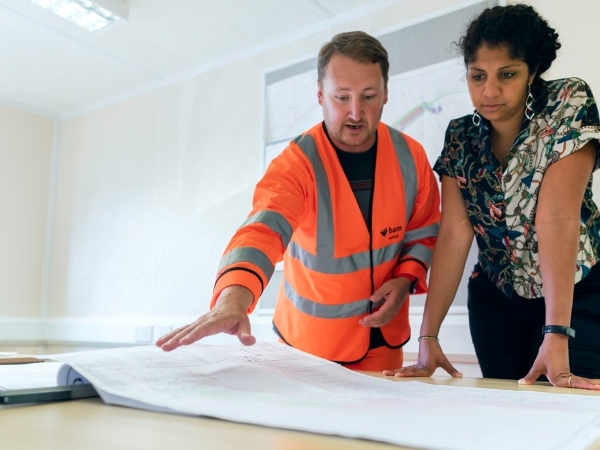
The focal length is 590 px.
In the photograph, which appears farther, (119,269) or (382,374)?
(119,269)

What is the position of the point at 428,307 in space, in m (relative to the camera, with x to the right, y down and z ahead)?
(0.29, 0.19, 1.30)

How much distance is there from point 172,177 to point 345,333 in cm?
203

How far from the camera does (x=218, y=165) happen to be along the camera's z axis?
2960mm

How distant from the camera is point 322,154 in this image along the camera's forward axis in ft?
4.71

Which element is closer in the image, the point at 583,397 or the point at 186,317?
the point at 583,397

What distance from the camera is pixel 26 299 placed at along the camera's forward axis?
374 centimetres

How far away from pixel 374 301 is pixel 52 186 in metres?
3.12

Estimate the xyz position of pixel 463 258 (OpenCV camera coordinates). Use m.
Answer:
(0.37, 0.08, 1.32)

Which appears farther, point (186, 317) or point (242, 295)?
point (186, 317)

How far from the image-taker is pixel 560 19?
1930 millimetres

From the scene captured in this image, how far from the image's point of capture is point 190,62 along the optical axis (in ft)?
10.1

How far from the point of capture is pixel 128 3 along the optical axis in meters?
2.52

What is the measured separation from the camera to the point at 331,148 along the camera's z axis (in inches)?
57.0

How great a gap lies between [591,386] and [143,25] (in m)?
2.47

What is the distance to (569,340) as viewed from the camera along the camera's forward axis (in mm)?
1142

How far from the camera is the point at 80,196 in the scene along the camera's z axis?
146 inches

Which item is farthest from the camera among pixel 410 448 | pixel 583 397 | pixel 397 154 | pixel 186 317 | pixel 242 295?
pixel 186 317

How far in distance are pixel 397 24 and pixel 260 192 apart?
1.33 metres

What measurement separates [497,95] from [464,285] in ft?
3.24

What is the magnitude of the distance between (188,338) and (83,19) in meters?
2.31

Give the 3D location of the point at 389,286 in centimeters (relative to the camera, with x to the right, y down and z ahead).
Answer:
(21, 14, 136)

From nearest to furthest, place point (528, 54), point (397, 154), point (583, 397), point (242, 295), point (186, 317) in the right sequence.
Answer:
point (583, 397) < point (242, 295) < point (528, 54) < point (397, 154) < point (186, 317)
